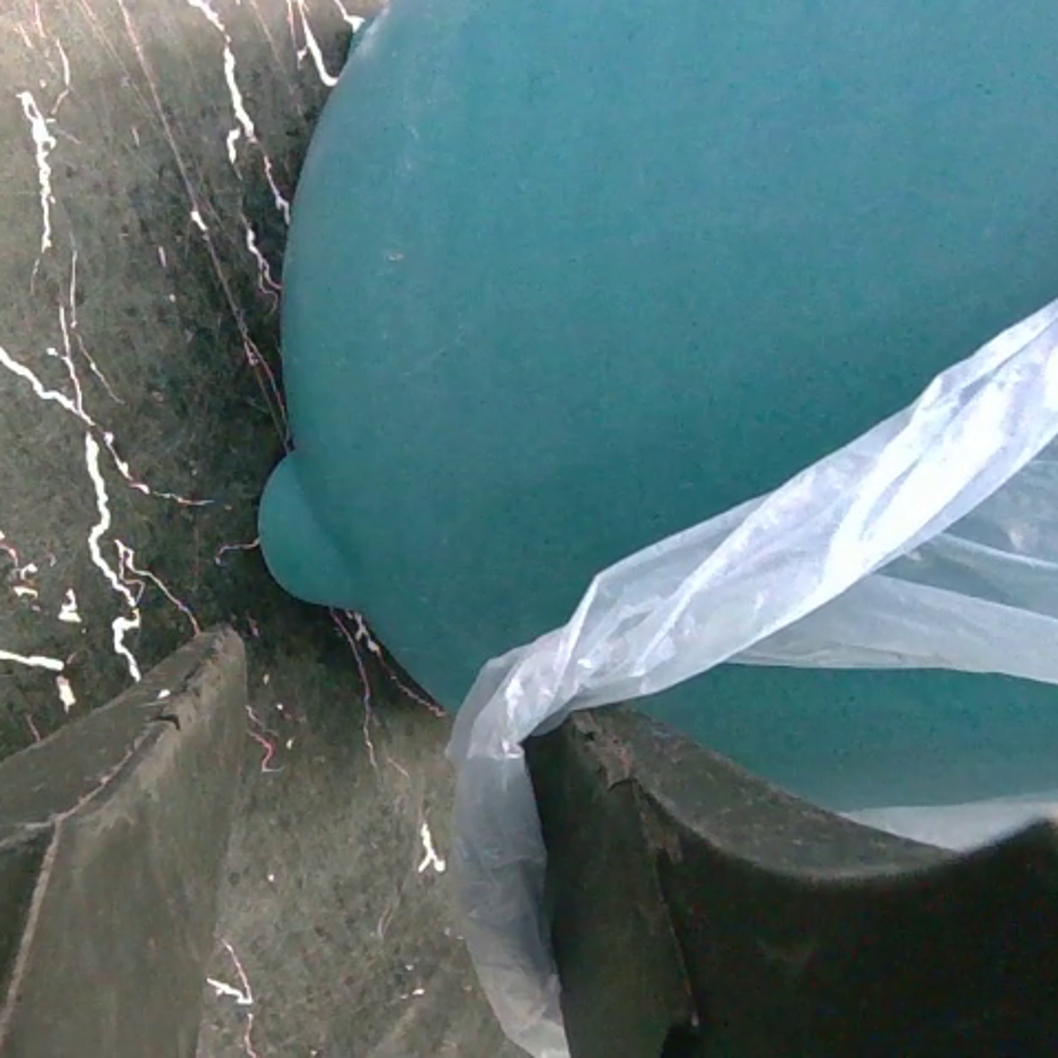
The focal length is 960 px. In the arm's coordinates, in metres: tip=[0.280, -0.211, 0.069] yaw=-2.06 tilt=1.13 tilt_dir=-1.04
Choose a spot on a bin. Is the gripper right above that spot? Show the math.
Bin: at (713, 265)
Going straight down, the gripper lands at: (155, 627)
Error right in the image ≈ 0.000 m
Error up in the image ≈ 0.050 m
Image right, in the arm's axes = (cos(yaw), sin(yaw)) = (cos(-2.06), sin(-2.06)) = (-0.470, -0.883)
Image up, in the arm's axes = (-sin(yaw), cos(yaw)) = (0.883, -0.470)
Move = error right × image right + error up × image up = 0.000 × (-0.470, -0.883) + 0.050 × (0.883, -0.470) = (0.044, -0.024) m
New position = tip + move = (0.280, -0.211) + (0.044, -0.024) = (0.324, -0.235) m
Length of the move = √(0.044² + (-0.024)²) = 0.050 m
Lined up (within 0.02 m)? 0.050 ≥ 0.02, so no
